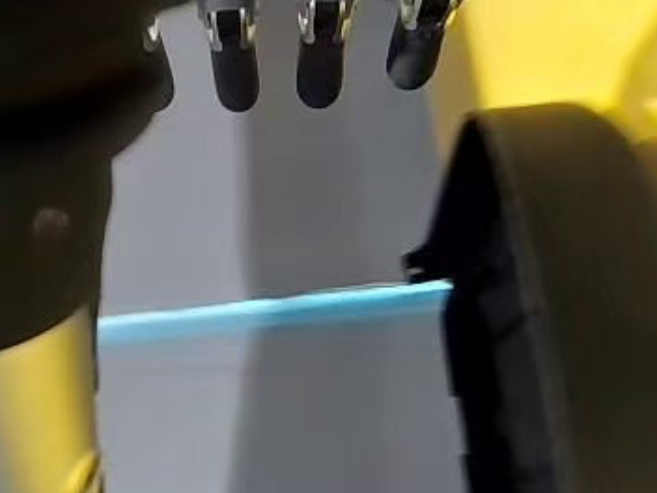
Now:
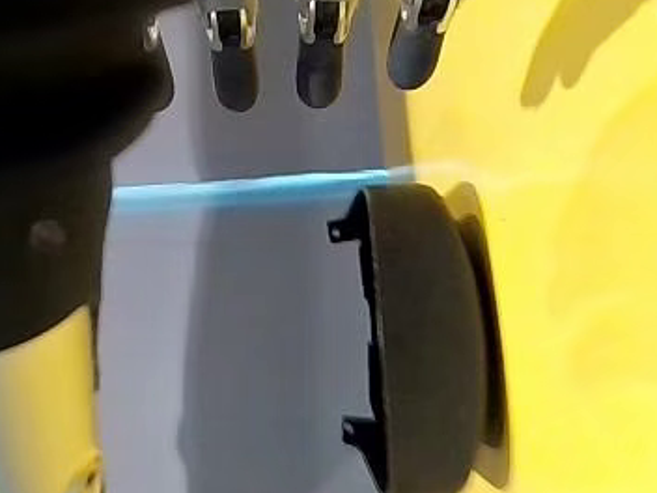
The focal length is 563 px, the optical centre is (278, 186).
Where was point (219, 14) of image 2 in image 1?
on the gripper
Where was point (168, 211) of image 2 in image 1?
[208, 332]
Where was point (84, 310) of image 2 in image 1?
on the gripper
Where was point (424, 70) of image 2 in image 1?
on the gripper
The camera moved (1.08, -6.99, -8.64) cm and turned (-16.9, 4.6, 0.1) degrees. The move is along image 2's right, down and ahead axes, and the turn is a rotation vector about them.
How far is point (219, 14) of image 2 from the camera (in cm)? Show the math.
In image 1: it moves with the camera, so can't triangulate
Estimated depth: about 15.3 cm
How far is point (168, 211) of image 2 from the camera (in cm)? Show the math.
In image 1: (208, 332)
Lens distortion: small
Corrected for the turn = (208, 332) rotated by (16.9, -4.6, -0.1) degrees = (164, 164)
Disparity in y = 164 - 211 = -47 px
Pixels from centre = 164 - 186 = -22 px
Depth = (focal length * move down - pixels from centre * move ahead) / disparity = (563 * (-6.99) - (-22) * (-8.64)) / (-47) = (-3935.37 - 190.08) / (-47) = -4125.45 / (-47) = 87.8 cm
